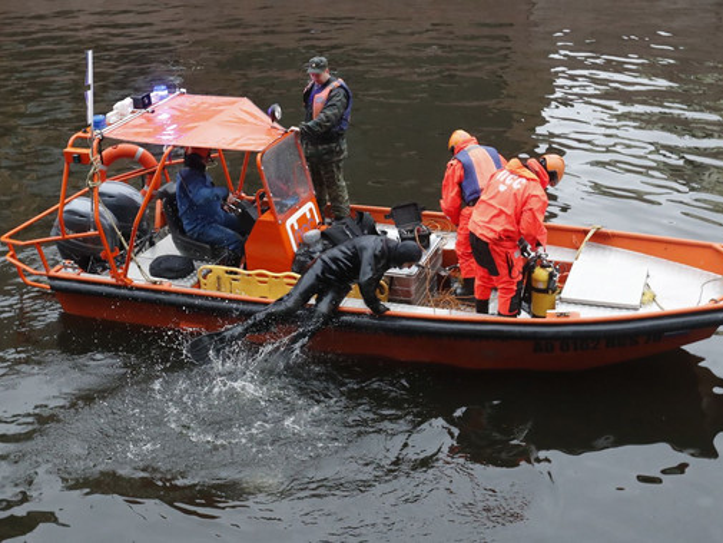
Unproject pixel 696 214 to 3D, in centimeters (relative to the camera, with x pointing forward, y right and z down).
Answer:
(1145, 424, -73)

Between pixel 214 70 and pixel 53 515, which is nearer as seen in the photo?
pixel 53 515

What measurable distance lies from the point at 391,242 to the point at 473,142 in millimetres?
1493

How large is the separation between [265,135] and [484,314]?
2.67 metres

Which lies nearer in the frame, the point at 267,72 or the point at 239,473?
the point at 239,473

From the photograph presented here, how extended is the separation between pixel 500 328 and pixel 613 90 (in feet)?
33.9

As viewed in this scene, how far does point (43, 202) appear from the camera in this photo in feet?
40.7

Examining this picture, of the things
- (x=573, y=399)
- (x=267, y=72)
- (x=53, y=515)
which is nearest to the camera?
(x=53, y=515)

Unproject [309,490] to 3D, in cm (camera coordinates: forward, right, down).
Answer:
(676, -39, 165)

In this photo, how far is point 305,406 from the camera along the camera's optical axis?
776 centimetres

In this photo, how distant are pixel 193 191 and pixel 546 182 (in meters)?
3.39

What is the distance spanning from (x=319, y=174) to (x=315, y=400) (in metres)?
3.11

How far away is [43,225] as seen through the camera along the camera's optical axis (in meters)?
11.7

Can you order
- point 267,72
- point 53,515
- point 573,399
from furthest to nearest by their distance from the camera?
point 267,72 → point 573,399 → point 53,515

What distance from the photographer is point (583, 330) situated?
24.7ft

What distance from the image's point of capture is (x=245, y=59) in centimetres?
1942

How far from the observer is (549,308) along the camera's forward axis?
26.5 feet

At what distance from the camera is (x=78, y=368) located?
27.9ft

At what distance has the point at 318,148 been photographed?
985 centimetres

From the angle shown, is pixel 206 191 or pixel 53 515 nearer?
pixel 53 515

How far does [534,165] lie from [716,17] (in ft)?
54.9

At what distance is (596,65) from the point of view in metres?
18.6

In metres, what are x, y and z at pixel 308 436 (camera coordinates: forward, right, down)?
(7.33, -0.43, 1.34)
